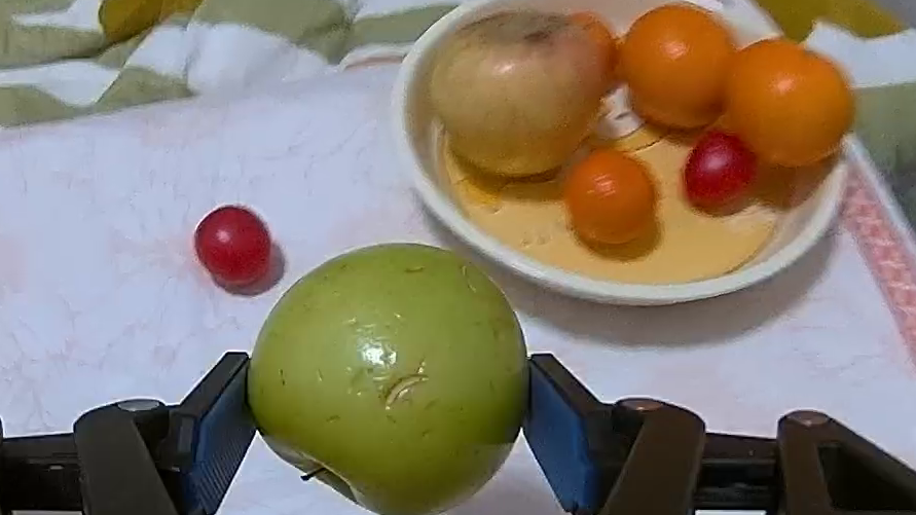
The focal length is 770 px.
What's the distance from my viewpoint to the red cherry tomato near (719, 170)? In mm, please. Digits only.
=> 295
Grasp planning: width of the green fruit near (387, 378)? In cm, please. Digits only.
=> 4.6
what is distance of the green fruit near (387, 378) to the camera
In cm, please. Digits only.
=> 11.5
